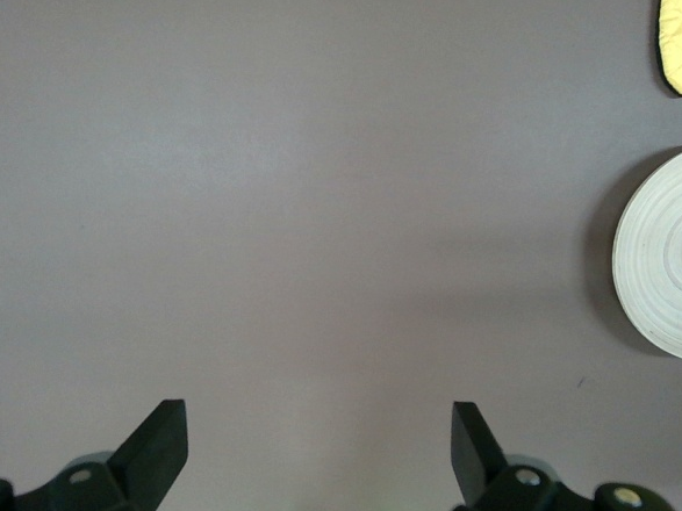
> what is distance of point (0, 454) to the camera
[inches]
27.4 in or so.
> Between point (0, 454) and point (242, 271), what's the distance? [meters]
approx 0.481 m
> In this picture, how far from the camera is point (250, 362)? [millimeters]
Around 663 mm.
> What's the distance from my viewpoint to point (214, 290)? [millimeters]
It's 647 mm away.
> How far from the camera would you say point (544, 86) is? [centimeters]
Point (544, 86) sits about 59.4 cm away.
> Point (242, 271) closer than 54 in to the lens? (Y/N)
Y.
